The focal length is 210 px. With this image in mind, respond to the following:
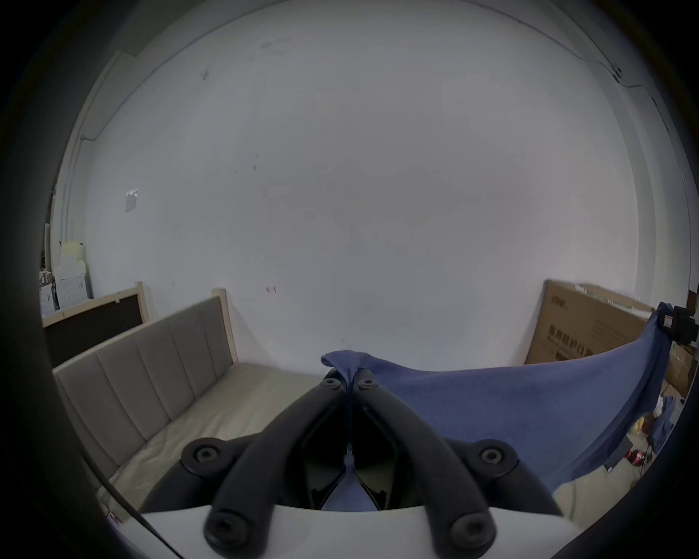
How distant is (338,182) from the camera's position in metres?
0.733

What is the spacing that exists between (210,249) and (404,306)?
3.068 ft

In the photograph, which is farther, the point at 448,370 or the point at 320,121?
the point at 448,370

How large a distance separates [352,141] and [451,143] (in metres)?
0.395

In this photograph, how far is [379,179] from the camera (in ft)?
2.330

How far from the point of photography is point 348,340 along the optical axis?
850mm

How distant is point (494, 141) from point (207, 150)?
1.358m

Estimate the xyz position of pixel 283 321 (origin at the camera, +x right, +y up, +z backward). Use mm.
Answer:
(-298, -182, -876)

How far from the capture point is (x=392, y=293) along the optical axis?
0.786m

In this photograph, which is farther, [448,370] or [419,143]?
[448,370]

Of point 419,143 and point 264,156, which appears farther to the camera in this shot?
point 264,156

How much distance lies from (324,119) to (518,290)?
110.2cm

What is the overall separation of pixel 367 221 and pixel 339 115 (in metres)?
0.479

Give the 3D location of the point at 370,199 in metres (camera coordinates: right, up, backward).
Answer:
(0.074, 0.300, -0.731)

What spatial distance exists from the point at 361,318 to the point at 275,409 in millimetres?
498

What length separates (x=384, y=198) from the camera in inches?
28.43

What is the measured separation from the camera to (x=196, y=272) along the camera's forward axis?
89.1 cm

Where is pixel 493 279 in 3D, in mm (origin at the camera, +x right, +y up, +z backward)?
(589, 2, -715)

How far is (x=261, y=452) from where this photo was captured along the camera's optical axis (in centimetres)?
4.4

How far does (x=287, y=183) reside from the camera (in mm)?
760

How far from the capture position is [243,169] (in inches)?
30.22
